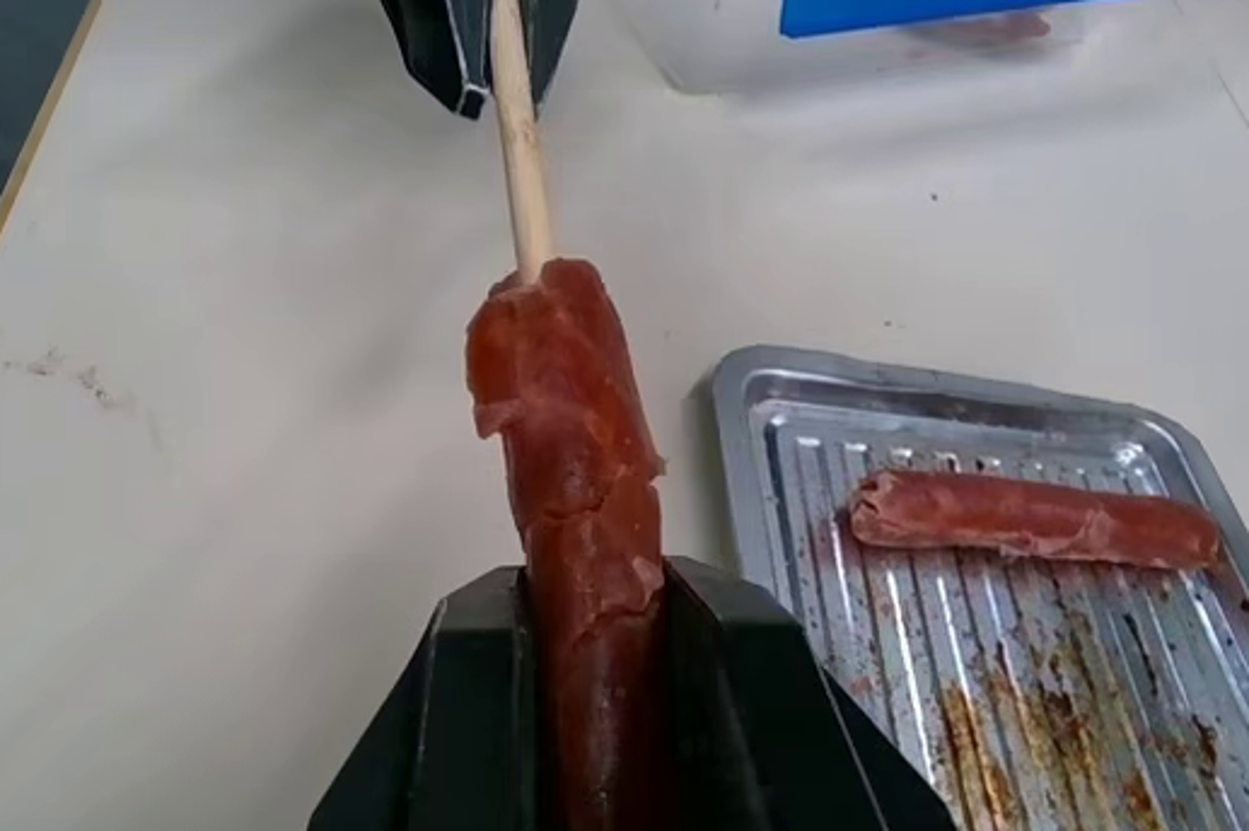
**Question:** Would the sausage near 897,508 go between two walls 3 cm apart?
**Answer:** Yes.

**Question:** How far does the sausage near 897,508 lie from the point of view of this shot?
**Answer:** 22.0 cm.

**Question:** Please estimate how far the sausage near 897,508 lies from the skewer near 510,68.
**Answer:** 14.1 cm.

